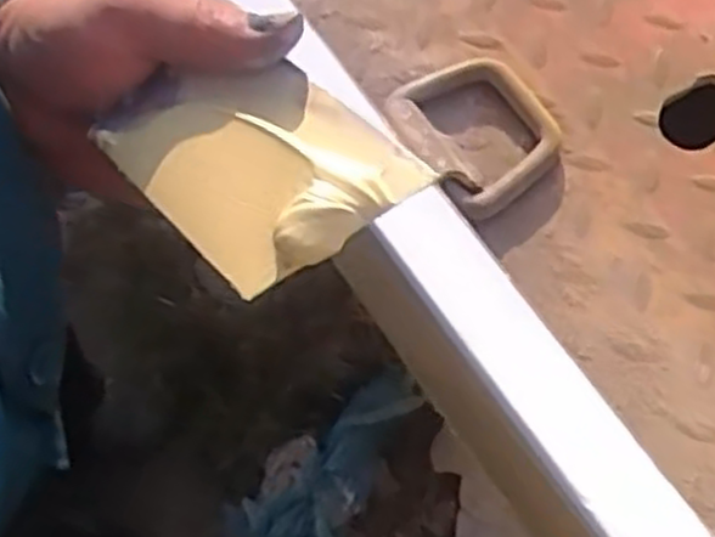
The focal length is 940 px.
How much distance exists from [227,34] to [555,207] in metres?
0.209

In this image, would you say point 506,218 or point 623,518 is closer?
point 623,518

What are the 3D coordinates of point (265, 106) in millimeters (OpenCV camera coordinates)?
(-34, -60, 353)

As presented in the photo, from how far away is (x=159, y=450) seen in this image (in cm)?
141.0

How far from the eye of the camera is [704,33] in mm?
527

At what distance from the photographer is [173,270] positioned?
1.483 m

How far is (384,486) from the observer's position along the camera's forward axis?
1.468m

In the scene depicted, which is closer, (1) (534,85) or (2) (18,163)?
(2) (18,163)

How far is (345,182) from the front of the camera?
320 millimetres

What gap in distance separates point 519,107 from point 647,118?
0.070 metres

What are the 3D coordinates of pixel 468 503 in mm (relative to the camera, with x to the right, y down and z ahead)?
(169, 358, 1424)

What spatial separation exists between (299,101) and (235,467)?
118.3cm

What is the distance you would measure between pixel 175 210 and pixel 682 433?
25.7 cm

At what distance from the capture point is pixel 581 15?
0.532 meters

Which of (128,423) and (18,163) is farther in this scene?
(128,423)

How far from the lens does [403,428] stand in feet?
4.886

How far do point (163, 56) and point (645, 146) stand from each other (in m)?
0.264

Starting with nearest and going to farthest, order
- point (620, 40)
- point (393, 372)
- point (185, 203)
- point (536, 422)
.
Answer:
point (185, 203), point (536, 422), point (620, 40), point (393, 372)

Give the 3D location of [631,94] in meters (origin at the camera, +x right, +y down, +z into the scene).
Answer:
(0.150, -0.096, 0.512)

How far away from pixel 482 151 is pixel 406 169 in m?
0.187

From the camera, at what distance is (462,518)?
1420 mm

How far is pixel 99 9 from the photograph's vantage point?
0.362 metres

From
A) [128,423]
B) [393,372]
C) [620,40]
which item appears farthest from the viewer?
[393,372]
